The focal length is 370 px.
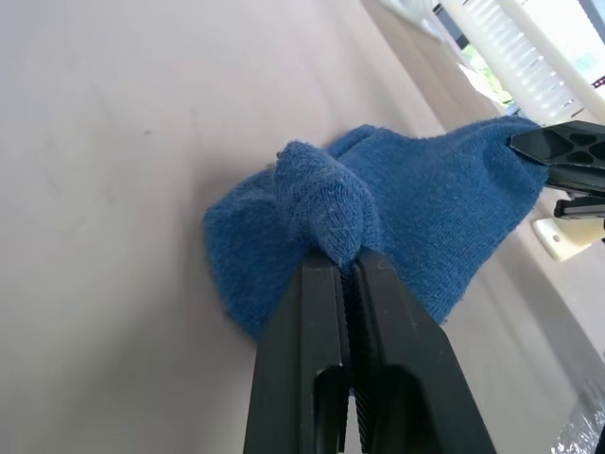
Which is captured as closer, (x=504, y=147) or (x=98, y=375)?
(x=98, y=375)

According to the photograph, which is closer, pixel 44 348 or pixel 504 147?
pixel 44 348

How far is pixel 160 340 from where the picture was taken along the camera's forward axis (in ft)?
0.306

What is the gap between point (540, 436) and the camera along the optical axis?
0.178 m

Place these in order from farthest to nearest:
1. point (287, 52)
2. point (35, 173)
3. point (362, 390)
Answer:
point (287, 52) > point (35, 173) > point (362, 390)

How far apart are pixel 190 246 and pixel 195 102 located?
66mm

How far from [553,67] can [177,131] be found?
0.294 metres

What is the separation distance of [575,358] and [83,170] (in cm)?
31.2

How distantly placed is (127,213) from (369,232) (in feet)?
0.223

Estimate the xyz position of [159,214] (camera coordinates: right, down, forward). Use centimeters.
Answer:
(-4.3, -0.4, 11.2)

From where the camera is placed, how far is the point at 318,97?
0.703 feet

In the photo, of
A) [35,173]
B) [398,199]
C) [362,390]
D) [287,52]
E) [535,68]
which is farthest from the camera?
[535,68]

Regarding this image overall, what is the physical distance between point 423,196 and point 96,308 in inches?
4.37

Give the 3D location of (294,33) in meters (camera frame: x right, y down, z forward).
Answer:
(-0.005, -0.128, 0.241)

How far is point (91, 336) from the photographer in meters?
0.084

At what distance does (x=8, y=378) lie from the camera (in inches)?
2.83

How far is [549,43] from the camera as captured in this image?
0.281m

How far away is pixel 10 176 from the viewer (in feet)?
0.298

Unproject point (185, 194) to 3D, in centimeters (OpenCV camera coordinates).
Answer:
(-3.8, -1.1, 12.1)

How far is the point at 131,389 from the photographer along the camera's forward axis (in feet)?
0.276

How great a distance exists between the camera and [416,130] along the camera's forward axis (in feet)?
0.943

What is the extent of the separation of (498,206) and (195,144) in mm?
118
